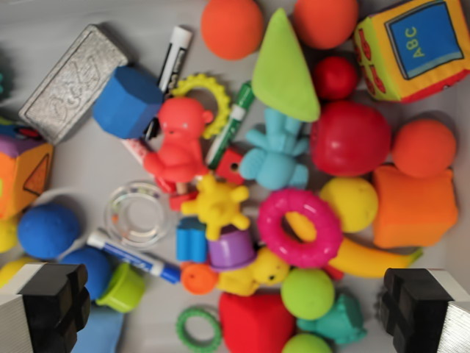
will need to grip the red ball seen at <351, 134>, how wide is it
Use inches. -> 3.0 in
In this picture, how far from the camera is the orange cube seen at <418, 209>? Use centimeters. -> 39.8 cm
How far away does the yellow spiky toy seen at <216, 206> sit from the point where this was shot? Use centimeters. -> 39.1 cm
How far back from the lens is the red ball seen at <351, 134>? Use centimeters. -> 34.8 cm
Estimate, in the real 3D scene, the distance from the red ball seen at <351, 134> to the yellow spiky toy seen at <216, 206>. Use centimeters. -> 15.3 cm
